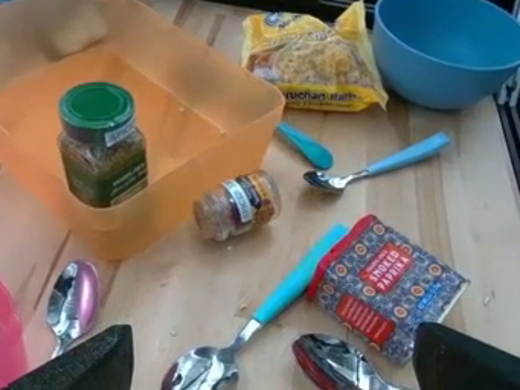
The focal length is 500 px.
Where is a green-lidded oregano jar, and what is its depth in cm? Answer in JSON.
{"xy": [99, 140], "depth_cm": 28.5}
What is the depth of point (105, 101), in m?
0.292
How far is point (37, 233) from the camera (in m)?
0.365
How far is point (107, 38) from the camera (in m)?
0.509
